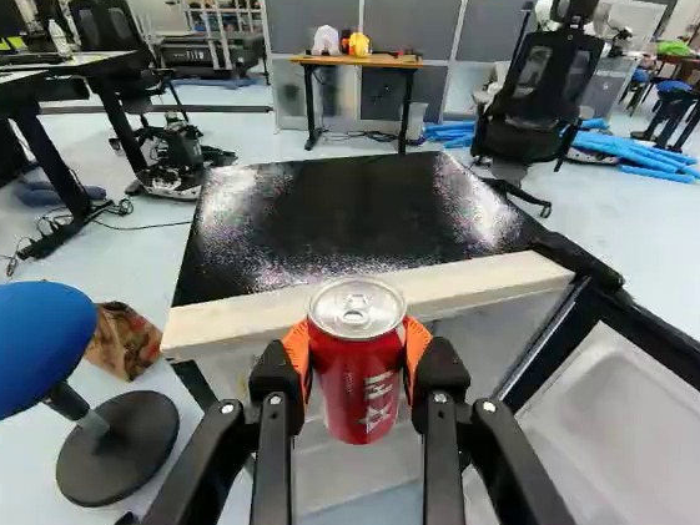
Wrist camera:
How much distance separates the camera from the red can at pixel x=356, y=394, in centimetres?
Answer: The red can at pixel x=356, y=394 sits about 17 centimetres away.
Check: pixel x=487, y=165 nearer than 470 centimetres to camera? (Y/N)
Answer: Y.
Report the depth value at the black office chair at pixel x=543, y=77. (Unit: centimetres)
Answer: 148 centimetres, roughly.
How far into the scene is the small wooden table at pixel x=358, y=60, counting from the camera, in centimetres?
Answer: About 229 centimetres from the camera.
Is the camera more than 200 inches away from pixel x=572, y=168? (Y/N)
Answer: N.
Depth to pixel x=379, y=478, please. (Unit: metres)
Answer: 0.77 metres from the camera.
